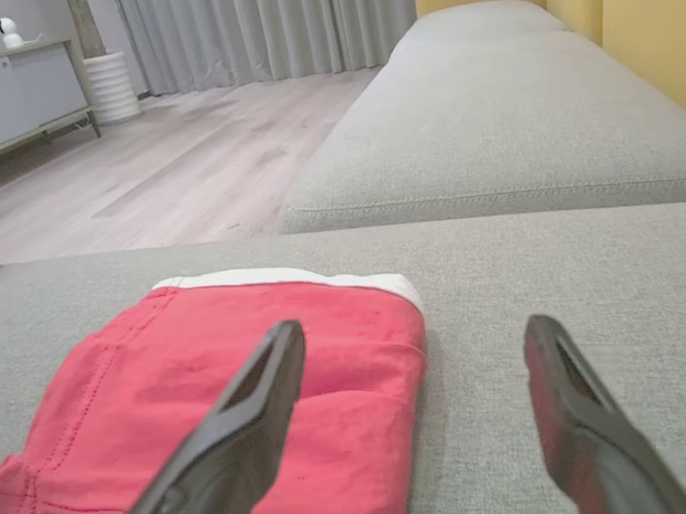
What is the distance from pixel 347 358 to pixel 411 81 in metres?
0.925

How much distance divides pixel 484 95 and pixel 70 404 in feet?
2.465

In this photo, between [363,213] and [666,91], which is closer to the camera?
[363,213]

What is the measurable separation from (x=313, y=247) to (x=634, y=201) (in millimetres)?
356

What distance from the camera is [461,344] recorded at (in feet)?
0.922

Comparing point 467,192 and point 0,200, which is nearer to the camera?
point 467,192

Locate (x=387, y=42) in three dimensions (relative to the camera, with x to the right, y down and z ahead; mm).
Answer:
(299, -1405, 3653)

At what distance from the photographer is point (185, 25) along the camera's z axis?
3.910 metres

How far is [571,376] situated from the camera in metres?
0.090

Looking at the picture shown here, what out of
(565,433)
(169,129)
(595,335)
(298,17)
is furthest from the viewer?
(298,17)

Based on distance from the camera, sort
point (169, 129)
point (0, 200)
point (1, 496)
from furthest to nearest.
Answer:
point (169, 129) > point (0, 200) > point (1, 496)

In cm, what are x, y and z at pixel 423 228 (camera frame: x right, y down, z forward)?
(6.7, -2.4, 45.1)

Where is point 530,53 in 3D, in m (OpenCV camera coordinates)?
(0.390, -0.424, 1.122)

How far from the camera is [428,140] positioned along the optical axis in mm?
699

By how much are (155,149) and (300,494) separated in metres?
2.629

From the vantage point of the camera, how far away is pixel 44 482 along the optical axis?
0.657ft

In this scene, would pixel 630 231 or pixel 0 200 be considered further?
pixel 0 200

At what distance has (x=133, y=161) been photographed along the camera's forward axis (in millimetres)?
2490

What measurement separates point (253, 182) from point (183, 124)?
1329 millimetres

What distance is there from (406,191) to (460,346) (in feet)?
1.206

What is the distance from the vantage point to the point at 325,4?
364.4 centimetres

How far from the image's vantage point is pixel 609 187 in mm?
559

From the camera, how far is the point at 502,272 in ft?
1.120
